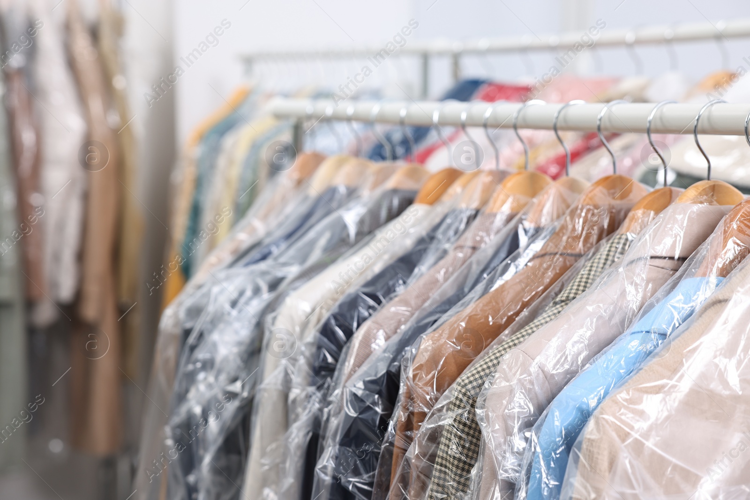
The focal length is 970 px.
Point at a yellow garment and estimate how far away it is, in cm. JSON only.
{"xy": [190, 188], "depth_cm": 198.5}
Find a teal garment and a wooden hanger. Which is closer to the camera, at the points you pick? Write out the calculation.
Teal garment: pixel (208, 169), depth ≈ 196.2 cm
Wooden hanger: pixel (648, 209), depth ≈ 111.7 cm
Compare the depths: 111.7 < 196.2
Closer to the camera: wooden hanger
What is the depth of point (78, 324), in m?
2.043
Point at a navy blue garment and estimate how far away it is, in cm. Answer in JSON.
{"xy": [422, 131], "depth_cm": 193.2}
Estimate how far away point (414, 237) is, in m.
1.271
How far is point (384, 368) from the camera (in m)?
1.118
